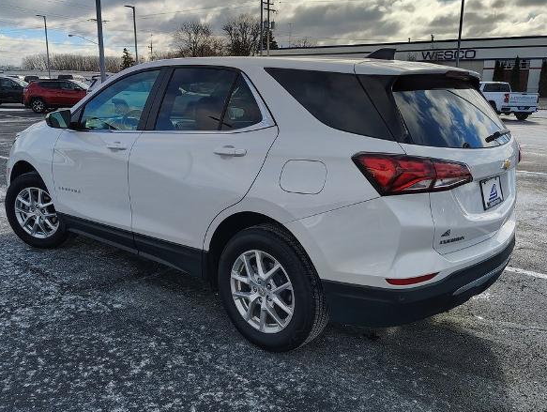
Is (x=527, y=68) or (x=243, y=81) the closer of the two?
(x=243, y=81)

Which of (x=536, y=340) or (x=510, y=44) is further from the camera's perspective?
(x=510, y=44)

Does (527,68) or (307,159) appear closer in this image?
(307,159)

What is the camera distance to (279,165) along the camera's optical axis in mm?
2808

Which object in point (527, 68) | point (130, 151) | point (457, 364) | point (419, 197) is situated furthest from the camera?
point (527, 68)

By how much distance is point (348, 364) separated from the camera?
297cm

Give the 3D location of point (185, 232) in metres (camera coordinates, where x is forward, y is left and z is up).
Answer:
(3.34, 0.57, -0.17)

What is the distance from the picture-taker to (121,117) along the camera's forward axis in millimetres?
3920

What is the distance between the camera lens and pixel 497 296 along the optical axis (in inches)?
157

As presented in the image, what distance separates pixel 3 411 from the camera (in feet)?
8.10

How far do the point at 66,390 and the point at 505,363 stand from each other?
245cm

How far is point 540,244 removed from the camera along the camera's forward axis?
5.24m

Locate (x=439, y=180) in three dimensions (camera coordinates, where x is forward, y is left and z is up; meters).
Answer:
(2.53, -0.81, 0.12)

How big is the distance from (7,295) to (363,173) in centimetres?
283

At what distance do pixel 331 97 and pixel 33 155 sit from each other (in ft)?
9.93

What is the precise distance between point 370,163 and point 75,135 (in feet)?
8.85

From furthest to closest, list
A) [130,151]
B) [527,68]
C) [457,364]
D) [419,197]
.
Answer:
[527,68] > [130,151] > [457,364] > [419,197]

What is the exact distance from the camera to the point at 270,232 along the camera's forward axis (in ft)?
9.47

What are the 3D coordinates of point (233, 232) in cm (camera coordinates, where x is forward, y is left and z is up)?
(322, 25, -16)

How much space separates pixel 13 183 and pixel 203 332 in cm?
270

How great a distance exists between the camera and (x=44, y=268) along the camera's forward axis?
433cm

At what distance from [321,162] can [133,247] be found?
1.78 metres

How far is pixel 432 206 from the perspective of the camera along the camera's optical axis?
8.29 feet
